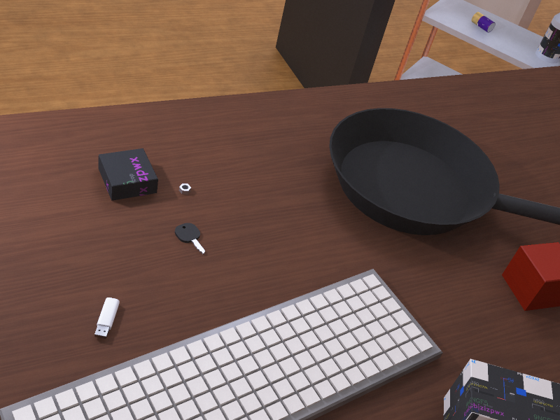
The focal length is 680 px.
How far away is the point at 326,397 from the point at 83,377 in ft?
0.773

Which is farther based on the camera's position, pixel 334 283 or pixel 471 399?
pixel 334 283

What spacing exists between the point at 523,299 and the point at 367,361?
24.2 cm

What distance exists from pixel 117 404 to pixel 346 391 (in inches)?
8.84

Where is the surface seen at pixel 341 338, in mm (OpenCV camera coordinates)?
(66, 137, 732)

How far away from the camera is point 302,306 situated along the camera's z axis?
75.3 centimetres

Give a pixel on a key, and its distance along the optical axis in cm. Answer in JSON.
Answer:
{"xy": [189, 235], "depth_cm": 81.4}

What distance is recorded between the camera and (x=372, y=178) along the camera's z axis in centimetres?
95.6

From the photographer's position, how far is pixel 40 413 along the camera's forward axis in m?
0.609

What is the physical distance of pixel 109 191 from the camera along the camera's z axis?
2.740 feet

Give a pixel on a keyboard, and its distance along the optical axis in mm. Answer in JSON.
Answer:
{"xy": [257, 364], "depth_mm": 693}

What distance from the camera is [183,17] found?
2613 millimetres

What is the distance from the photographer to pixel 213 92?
2303mm

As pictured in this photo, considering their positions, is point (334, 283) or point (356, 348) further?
point (334, 283)

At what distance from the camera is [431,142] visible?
102.4 centimetres

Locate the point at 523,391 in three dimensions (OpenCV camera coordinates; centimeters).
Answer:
(23.4, 17.4, 65.6)

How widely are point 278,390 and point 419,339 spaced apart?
0.177 m

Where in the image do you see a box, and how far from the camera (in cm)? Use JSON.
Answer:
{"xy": [127, 173], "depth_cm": 83.8}

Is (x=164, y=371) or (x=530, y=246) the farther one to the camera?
(x=530, y=246)

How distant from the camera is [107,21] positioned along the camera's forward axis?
8.167ft

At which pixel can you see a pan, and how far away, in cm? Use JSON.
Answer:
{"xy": [419, 173], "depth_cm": 98.5}
